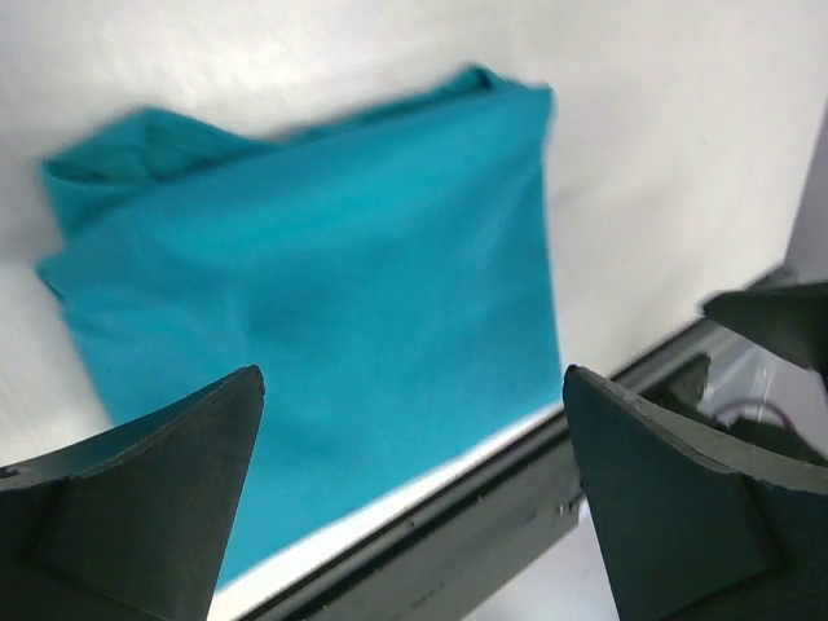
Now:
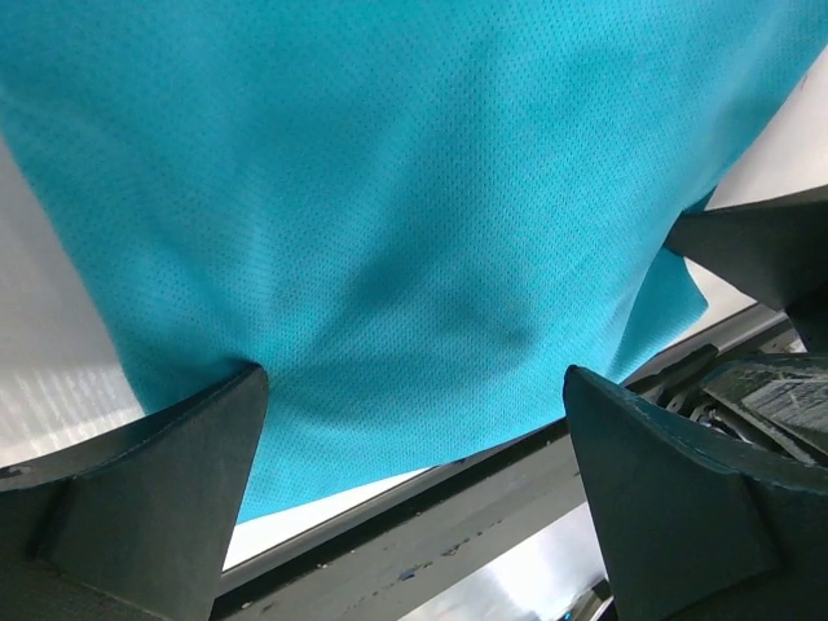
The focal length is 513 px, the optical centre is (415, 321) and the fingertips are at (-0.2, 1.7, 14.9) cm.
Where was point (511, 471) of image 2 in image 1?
[457, 524]
